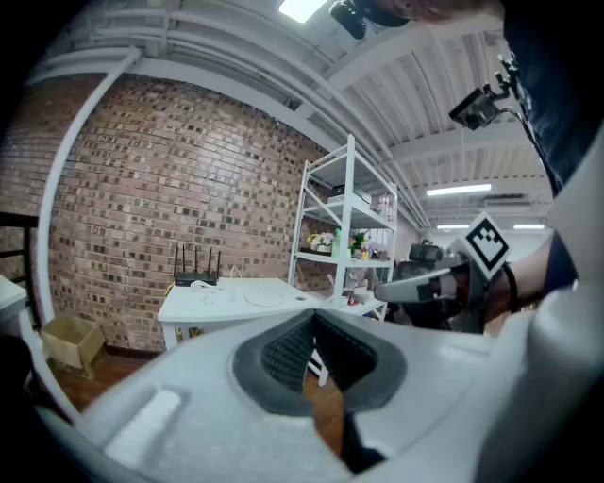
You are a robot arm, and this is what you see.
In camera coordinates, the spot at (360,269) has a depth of 201.6 centimeters.
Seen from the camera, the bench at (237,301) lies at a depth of 64.0 centimeters.
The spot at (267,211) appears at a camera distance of 119.0 centimeters.
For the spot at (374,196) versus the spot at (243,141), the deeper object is the spot at (374,196).
